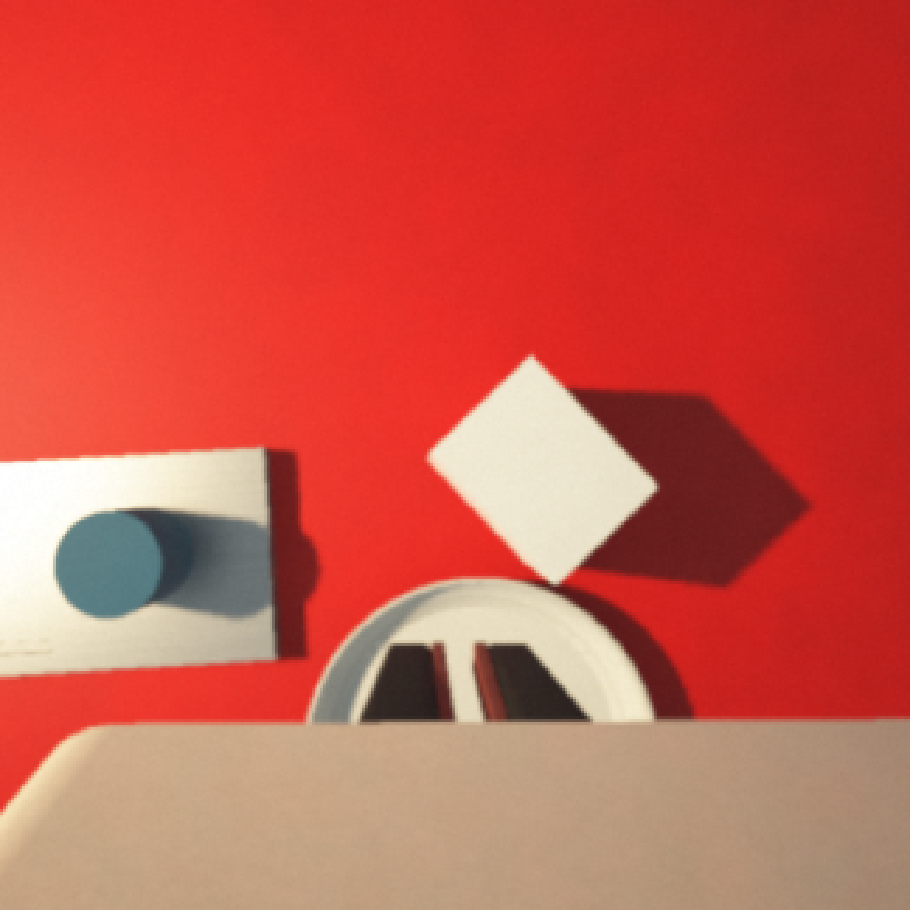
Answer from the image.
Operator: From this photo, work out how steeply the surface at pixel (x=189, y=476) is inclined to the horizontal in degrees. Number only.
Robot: 0
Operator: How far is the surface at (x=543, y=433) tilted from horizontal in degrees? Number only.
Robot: 0
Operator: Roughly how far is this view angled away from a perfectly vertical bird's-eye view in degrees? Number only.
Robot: 4
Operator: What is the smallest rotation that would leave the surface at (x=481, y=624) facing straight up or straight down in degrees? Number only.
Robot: 0
